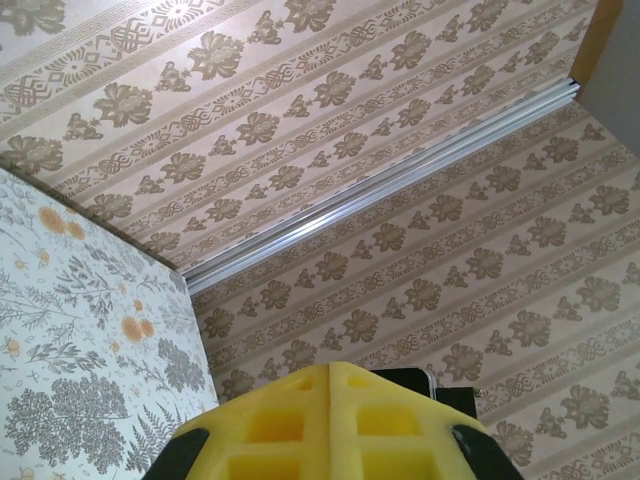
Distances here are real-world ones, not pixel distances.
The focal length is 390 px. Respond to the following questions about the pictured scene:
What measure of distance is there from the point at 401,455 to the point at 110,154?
1.979 feet

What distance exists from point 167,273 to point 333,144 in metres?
0.40

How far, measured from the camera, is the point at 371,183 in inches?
33.54

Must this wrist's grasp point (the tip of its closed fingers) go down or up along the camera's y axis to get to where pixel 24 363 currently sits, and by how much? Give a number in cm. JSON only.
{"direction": "down", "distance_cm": 8.4}

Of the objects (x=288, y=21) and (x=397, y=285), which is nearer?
(x=288, y=21)

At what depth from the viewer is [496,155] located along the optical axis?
84.0 cm

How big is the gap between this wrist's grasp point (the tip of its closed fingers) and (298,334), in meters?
0.71

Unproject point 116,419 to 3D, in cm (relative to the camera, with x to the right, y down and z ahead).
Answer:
(-24.1, 20.8, 44.8)

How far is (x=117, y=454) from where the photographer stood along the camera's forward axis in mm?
425

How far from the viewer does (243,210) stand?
0.78 metres

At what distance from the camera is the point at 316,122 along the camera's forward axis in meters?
0.66

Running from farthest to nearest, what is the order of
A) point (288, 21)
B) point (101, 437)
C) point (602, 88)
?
1. point (602, 88)
2. point (288, 21)
3. point (101, 437)

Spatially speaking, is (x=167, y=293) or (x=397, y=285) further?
(x=397, y=285)

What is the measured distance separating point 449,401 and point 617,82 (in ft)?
8.27

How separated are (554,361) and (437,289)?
0.23m

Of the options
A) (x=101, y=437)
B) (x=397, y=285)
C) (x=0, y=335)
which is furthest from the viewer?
(x=397, y=285)

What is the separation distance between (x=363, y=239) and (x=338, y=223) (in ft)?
0.23

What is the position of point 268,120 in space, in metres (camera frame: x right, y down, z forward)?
(-0.087, -0.190, 0.616)

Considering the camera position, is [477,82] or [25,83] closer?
[25,83]

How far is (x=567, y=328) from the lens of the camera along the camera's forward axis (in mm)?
674

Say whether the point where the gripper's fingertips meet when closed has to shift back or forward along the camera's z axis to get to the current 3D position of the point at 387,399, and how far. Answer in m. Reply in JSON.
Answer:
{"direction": "back", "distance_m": 0.021}

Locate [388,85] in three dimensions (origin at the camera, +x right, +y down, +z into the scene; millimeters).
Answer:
(110, -262, 656)

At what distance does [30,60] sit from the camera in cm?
41.7

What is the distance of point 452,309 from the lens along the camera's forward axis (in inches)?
28.85

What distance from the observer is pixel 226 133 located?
60.4cm

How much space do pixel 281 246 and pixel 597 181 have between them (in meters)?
0.66

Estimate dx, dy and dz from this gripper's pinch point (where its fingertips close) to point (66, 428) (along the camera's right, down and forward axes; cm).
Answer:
(-25.6, 15.1, 28.7)
